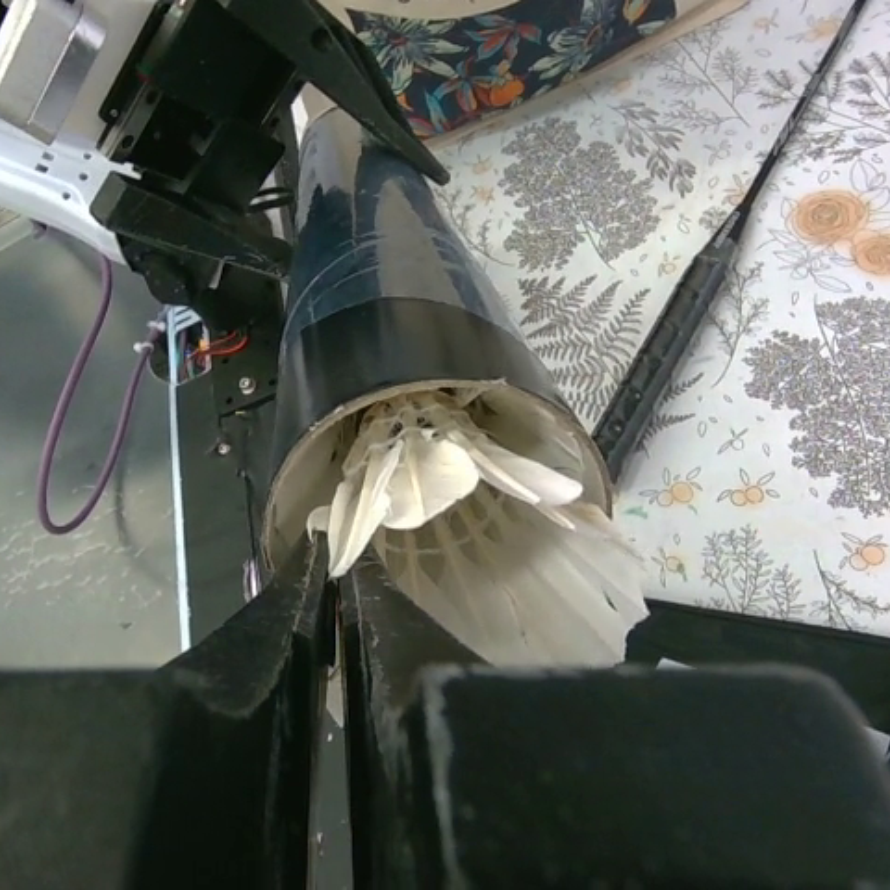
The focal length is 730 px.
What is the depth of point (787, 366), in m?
0.42
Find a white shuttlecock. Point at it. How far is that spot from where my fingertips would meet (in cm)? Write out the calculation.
Where the fingertips would meet: pixel (330, 547), depth ≈ 14.9 cm
White shuttlecock: pixel (494, 573), depth ≈ 15.3 cm
Forward = object depth - fingertip depth = 15.3 - 14.9 = 0.4 cm
Right of the fingertips ≈ 3.4 cm
Down from the fingertips ≈ 0.6 cm
Total distance = √(forward² + right² + down²) = √(0.4² + 3.4² + 0.6²) = 3.5 cm
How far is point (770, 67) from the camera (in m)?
0.50
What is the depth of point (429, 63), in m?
0.52
